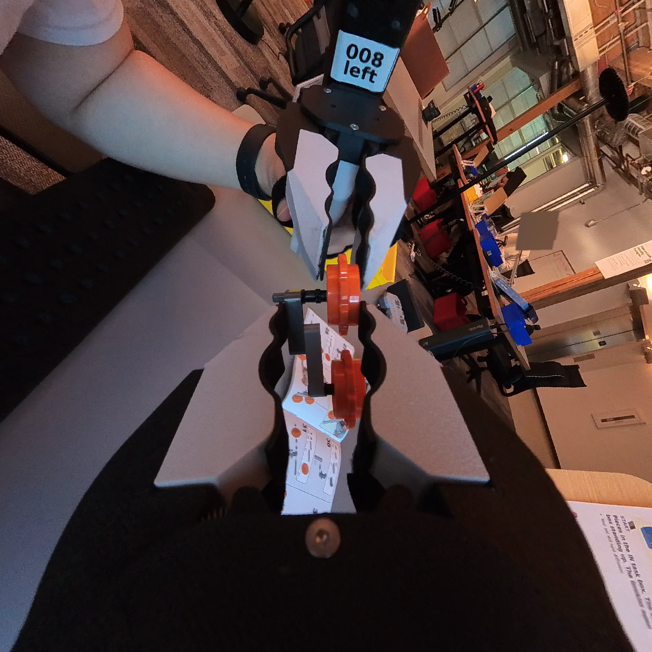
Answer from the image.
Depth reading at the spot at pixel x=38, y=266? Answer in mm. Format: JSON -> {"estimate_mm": 233}
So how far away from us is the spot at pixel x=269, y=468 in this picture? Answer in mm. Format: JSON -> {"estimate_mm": 72}
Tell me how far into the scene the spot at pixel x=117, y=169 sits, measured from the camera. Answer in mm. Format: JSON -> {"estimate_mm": 308}
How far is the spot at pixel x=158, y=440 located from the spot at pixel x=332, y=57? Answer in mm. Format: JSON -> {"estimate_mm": 240}
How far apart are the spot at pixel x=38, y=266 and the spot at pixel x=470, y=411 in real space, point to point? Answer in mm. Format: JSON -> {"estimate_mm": 313}
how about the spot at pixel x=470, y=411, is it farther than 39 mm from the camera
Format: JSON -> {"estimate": true}
